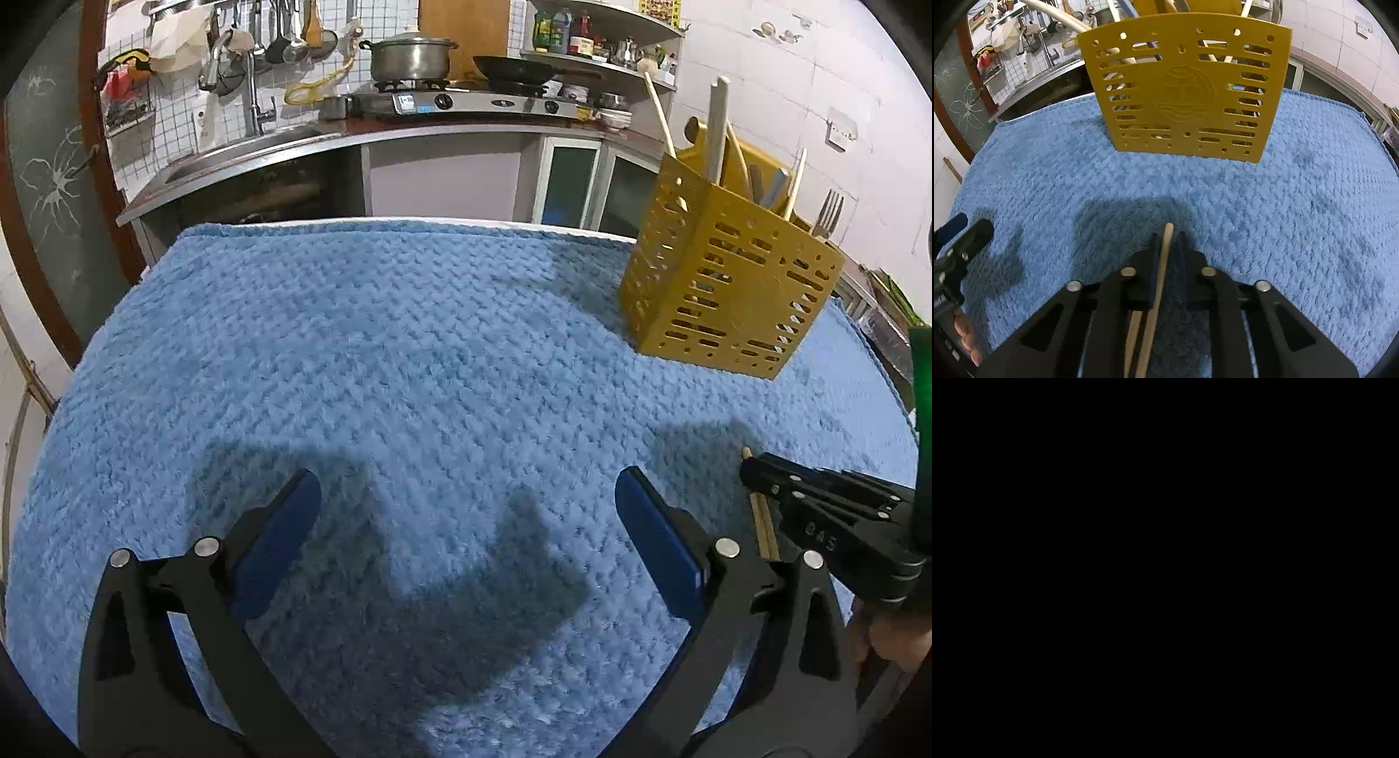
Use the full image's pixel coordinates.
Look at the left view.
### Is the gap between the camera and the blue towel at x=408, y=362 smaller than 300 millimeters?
yes

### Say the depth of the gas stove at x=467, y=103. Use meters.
0.820 meters

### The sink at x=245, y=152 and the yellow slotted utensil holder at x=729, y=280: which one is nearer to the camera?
the yellow slotted utensil holder

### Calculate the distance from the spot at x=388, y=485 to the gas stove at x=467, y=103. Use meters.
1.054 meters

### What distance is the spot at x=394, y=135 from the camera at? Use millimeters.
728 millimeters

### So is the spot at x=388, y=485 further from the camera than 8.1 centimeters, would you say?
yes

